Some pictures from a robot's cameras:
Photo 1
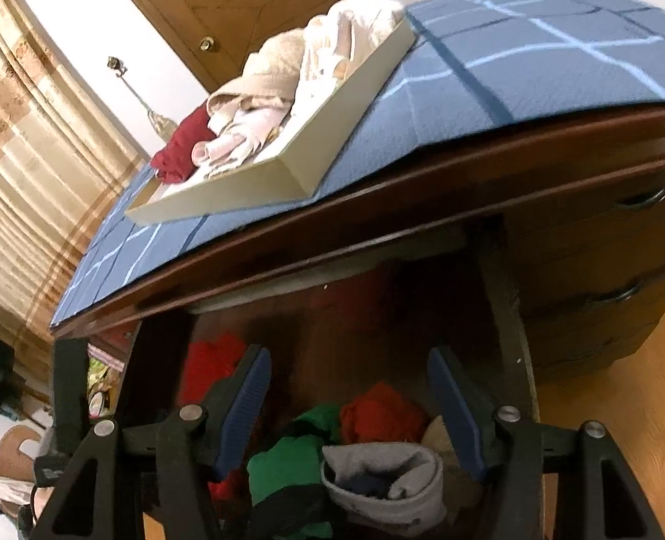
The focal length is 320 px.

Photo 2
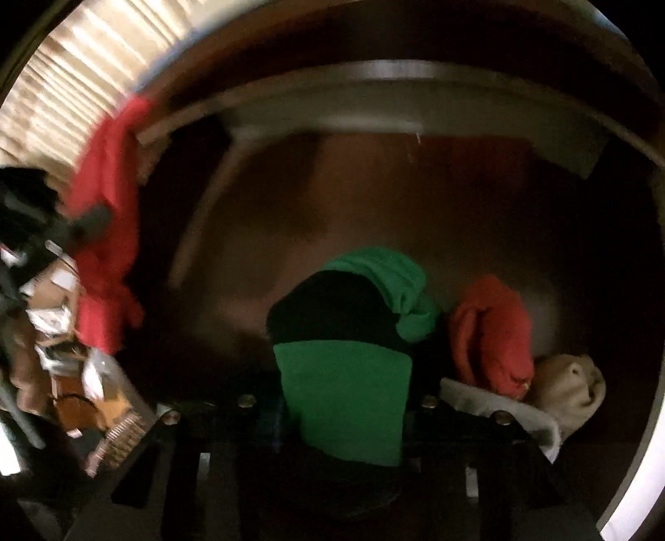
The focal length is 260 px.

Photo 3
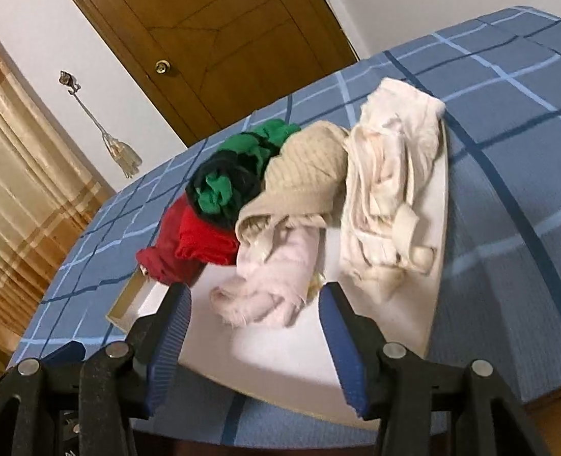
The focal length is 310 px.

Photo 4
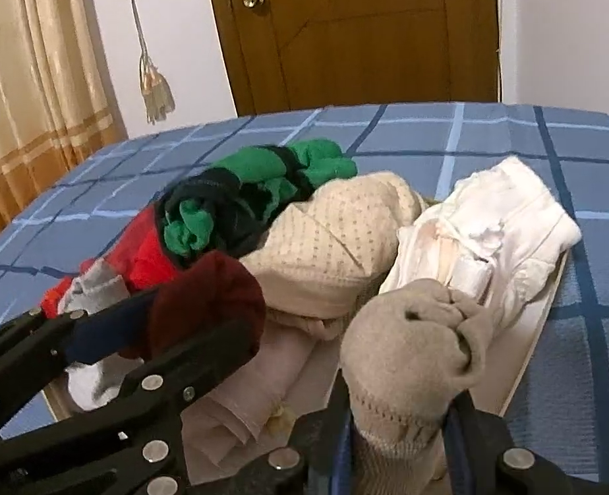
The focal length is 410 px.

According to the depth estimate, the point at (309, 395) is twenty centimetres from the camera.
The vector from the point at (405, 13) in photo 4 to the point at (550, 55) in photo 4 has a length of forty-eight centimetres.
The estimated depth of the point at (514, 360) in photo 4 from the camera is seventeen centimetres.
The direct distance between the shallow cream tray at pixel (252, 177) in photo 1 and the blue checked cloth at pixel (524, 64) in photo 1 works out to eighteen centimetres.
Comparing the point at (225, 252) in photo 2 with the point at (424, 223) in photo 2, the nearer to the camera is the point at (424, 223) in photo 2.
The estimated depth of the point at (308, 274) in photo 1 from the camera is thirty-five centimetres.
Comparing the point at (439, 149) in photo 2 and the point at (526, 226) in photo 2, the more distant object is the point at (439, 149) in photo 2.
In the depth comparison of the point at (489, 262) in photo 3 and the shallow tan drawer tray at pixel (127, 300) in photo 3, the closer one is the point at (489, 262) in photo 3.
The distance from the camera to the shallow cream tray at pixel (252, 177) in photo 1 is sixteen centimetres.
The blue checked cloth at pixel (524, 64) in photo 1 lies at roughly fourteen centimetres from the camera.
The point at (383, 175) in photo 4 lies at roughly twenty-four centimetres from the camera.
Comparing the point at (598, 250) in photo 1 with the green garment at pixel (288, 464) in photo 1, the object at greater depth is the point at (598, 250) in photo 1.
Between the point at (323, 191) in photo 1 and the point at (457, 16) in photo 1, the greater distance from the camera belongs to the point at (457, 16) in photo 1.
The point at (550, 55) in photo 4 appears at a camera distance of ninety-four centimetres.
